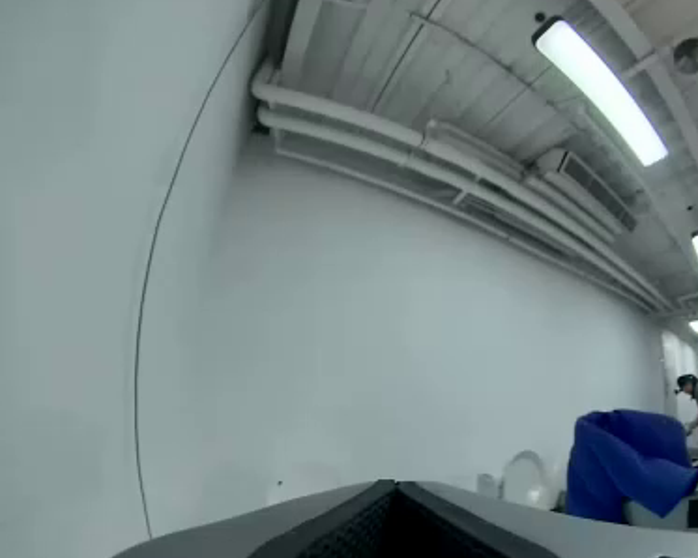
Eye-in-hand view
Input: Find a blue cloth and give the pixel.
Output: (x=635, y=465)
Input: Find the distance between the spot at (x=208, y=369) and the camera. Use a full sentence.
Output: The depth at the spot at (x=208, y=369) is 1.33 meters.
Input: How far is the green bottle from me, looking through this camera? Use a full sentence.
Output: No green bottle in view, so I can't say.
